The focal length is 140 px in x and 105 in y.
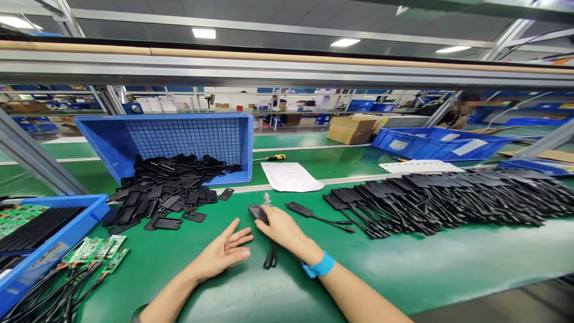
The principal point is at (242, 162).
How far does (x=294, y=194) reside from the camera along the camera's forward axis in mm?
515

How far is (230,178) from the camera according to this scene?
60.1 centimetres

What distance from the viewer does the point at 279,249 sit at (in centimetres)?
33.5

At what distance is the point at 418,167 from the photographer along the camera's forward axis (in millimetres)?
755

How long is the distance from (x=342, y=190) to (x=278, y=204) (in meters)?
0.249

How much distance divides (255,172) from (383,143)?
1037 millimetres

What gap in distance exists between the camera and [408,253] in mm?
346

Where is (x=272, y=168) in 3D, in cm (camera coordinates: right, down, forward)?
(15.5, 4.1, 72.9)

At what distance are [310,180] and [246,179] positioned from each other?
270 mm

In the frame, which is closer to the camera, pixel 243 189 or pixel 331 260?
pixel 331 260

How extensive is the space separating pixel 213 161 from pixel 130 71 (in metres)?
0.472

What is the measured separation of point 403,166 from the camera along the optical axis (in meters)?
0.750

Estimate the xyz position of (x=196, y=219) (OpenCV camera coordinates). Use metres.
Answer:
(-0.137, 0.225, 0.417)

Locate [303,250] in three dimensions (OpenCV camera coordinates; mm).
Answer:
(114, 220, 265)

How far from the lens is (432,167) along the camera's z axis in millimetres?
732

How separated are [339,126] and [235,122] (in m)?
0.939

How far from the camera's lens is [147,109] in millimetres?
3166

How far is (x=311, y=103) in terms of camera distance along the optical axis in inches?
192.84

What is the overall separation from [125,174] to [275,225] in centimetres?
55.3
